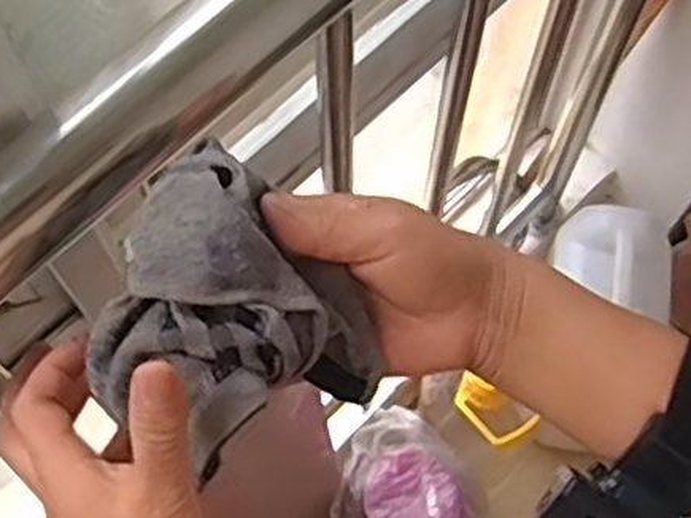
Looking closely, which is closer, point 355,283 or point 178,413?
point 178,413

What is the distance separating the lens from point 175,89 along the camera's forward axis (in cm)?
126.3

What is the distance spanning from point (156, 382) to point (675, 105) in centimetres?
99.5

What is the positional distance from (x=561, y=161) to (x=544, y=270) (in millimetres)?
794

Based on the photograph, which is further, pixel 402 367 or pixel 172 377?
pixel 402 367

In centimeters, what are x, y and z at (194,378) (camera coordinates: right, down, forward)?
(-5.9, 4.7, 37.6)

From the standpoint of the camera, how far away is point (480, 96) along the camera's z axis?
1328 millimetres

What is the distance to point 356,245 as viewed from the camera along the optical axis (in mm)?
396

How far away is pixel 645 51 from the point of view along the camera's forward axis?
1148mm

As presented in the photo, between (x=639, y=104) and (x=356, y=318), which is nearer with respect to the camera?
(x=356, y=318)

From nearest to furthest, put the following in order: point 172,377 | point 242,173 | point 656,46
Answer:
point 172,377, point 242,173, point 656,46

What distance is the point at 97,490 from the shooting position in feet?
1.179

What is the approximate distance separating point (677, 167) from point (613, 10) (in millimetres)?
371

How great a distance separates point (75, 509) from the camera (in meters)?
0.361

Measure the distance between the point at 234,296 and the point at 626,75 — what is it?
0.922 metres

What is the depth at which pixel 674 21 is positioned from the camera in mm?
1108

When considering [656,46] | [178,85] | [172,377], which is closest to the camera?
[172,377]

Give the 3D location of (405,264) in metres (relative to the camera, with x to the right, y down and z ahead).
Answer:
(0.025, 0.002, 0.403)

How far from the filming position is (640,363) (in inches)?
16.21

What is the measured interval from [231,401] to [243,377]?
0.034ft

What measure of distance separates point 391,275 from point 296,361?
0.055 metres

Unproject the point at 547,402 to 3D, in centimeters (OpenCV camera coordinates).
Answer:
(8.8, 6.3, 42.2)

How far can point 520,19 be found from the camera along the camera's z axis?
1.241 m
